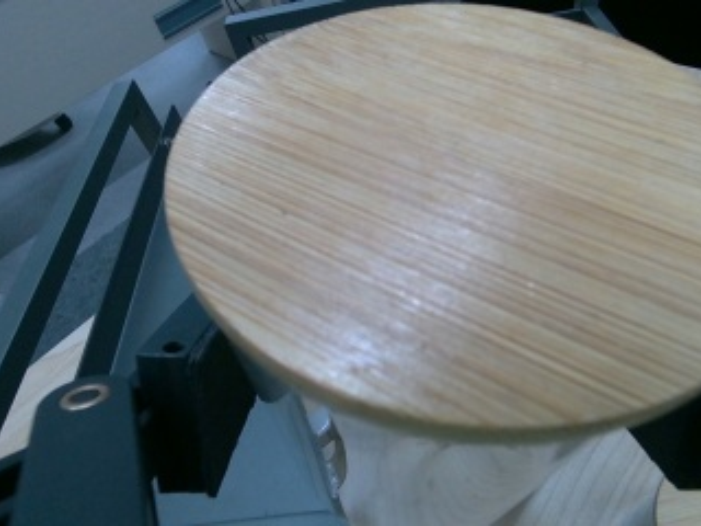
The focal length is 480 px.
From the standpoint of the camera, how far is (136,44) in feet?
4.363

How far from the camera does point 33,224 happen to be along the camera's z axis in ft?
5.091

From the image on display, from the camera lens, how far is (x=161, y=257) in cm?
28.1

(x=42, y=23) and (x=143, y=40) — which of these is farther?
(x=143, y=40)

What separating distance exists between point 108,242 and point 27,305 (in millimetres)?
1404

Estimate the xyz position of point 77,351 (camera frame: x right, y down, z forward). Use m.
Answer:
(-0.220, 0.072, 0.393)

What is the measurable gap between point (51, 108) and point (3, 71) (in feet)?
0.410

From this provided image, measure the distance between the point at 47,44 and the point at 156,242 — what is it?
1.201 meters

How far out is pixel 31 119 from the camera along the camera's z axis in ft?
4.027

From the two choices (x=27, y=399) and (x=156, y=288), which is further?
(x=27, y=399)

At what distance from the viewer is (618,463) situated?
25.3 cm

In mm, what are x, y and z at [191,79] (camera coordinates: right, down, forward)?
(-622, -720, 1896)

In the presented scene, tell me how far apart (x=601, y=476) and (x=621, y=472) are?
0.011m

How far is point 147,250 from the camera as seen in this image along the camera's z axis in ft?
0.936

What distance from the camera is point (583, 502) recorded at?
0.245 meters

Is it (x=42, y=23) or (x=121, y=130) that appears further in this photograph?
(x=42, y=23)

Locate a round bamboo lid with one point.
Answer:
[478, 207]

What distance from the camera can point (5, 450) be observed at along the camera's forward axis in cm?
34.6
